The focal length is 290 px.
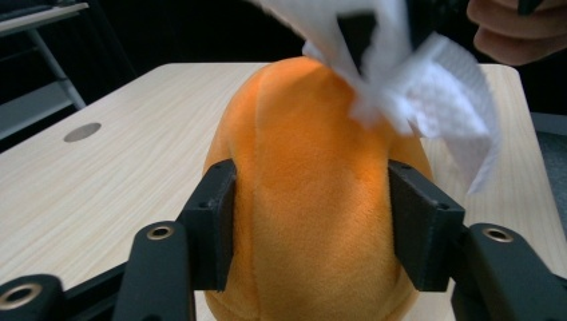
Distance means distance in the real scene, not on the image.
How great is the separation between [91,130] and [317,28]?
1.416 ft

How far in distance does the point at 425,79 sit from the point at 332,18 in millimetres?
37

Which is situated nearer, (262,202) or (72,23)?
(262,202)

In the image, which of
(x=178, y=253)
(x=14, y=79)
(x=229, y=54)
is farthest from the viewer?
(x=14, y=79)

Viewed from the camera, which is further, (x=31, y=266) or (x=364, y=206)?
(x=31, y=266)

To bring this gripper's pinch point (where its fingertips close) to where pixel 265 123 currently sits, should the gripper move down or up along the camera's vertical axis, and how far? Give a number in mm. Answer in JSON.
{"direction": "up", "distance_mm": 20}

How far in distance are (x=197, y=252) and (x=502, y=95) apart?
355mm

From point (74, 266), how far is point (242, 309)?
0.201 m

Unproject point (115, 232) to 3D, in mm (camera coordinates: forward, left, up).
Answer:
(239, 139, -59)

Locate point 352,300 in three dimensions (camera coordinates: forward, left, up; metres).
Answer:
(0.079, -0.019, -0.038)

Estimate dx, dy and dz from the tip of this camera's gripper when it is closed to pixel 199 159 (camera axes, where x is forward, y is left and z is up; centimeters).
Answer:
(18.8, 9.6, 0.9)

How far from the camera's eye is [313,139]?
0.302 ft

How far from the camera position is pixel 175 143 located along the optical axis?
0.334 meters

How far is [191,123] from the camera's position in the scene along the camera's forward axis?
14.46 inches

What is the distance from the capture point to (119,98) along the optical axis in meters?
0.485

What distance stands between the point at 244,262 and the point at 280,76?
2.66 inches

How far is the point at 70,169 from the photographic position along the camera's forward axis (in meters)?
0.331

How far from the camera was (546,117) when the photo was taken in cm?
109.5

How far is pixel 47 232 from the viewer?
0.253 metres

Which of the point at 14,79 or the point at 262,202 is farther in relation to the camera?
the point at 14,79

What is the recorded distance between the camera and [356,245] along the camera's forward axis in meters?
0.083

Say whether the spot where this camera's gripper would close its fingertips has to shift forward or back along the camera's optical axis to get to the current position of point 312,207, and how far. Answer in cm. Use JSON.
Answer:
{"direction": "back", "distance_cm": 2.8}

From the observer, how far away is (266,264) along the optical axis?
8.2 centimetres

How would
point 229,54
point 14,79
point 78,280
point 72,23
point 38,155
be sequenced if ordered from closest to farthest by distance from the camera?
point 78,280 < point 38,155 < point 229,54 < point 14,79 < point 72,23

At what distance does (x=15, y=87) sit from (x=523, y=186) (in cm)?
214.9

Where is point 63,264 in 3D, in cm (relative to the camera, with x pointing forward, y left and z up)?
(22.1, 16.9, -7.9)

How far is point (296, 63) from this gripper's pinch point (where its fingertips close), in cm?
4.7
